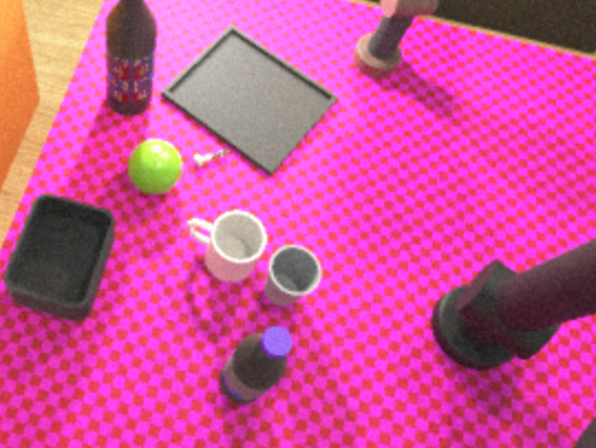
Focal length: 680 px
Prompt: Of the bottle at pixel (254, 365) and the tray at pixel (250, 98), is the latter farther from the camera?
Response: Yes.

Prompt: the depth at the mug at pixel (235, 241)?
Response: Approx. 1013 mm.

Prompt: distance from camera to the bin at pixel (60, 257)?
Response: Approx. 940 mm.

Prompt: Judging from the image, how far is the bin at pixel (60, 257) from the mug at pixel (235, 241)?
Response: Approx. 255 mm.

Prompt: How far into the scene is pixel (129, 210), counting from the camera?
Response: Approx. 995 mm.

